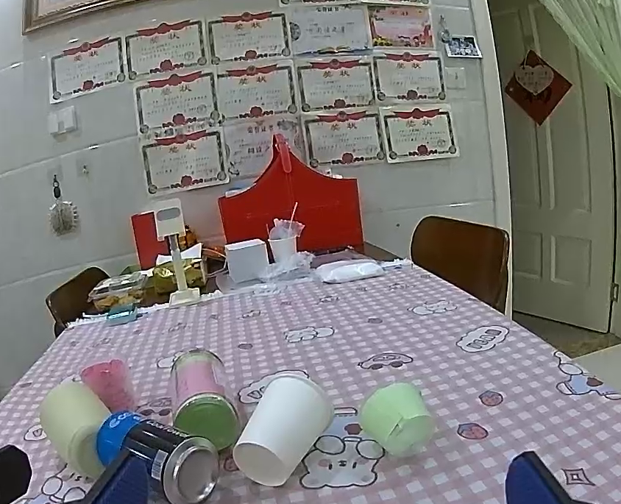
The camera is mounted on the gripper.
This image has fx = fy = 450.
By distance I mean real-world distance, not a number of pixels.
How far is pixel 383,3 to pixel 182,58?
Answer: 0.74 meters.
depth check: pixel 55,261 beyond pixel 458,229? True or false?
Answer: True.
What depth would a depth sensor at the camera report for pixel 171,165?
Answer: 1.47 meters.
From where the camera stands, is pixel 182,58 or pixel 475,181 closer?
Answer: Pixel 182,58.
